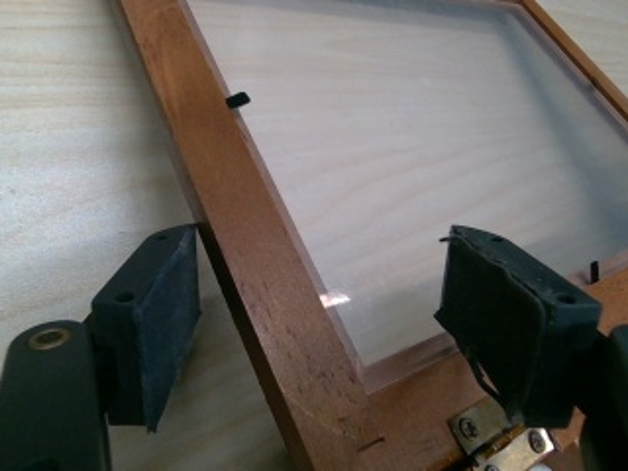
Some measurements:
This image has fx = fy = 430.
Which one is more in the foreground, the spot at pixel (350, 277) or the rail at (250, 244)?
The rail at (250, 244).
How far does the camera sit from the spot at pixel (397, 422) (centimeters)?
9 centimeters.
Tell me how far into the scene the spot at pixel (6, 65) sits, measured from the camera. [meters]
0.12 meters.
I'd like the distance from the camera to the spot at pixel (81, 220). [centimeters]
11 centimeters.
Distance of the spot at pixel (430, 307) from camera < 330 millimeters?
Yep.
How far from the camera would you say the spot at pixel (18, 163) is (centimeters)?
11 centimeters.
